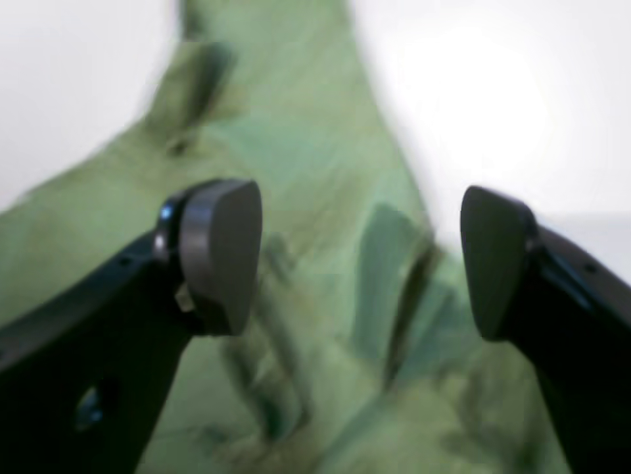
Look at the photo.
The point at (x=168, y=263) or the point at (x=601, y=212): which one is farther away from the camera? The point at (x=601, y=212)
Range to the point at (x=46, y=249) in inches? Roughly 15.0 inches
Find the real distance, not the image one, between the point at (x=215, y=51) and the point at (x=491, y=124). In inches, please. Roughly 7.1 inches
